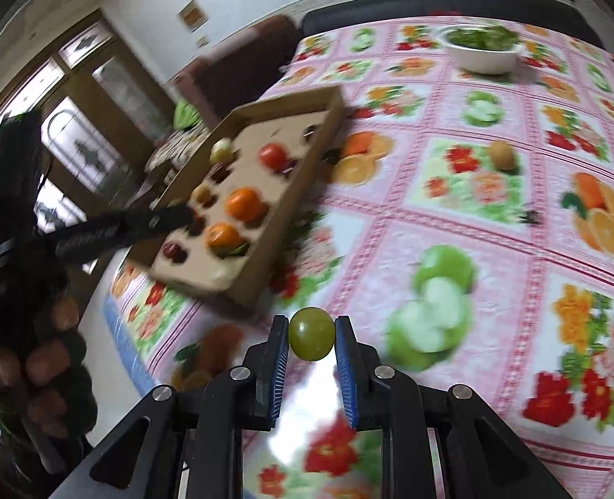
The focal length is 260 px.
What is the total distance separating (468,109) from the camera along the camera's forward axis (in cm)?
22.3

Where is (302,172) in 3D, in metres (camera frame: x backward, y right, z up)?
(-0.226, -0.004, 0.069)

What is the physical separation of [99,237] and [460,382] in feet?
0.64

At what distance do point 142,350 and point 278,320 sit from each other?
0.20m

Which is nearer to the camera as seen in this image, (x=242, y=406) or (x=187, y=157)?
(x=242, y=406)

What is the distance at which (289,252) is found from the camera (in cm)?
21.7

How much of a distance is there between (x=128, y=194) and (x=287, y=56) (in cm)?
240.3

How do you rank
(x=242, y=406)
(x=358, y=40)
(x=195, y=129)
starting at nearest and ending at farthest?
(x=242, y=406), (x=358, y=40), (x=195, y=129)

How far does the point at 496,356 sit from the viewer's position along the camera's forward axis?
10.8cm

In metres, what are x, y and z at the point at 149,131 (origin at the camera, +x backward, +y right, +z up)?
(-2.557, -1.940, 1.463)

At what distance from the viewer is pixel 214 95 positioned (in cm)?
116.5

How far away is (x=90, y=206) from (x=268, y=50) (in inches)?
97.46

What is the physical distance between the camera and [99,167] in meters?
2.15

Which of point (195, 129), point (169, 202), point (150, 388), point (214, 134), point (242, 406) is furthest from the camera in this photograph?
point (195, 129)

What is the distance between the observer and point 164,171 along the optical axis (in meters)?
1.62

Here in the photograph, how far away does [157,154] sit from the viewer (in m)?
2.20

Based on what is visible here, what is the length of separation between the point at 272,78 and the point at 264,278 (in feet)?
5.22

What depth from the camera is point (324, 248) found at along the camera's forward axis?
0.668 feet

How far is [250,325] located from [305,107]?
304mm

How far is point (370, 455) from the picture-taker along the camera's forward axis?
10.5 centimetres

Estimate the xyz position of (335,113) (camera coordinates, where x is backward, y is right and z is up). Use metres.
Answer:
(-0.276, 0.033, 0.160)

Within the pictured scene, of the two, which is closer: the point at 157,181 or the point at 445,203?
the point at 445,203
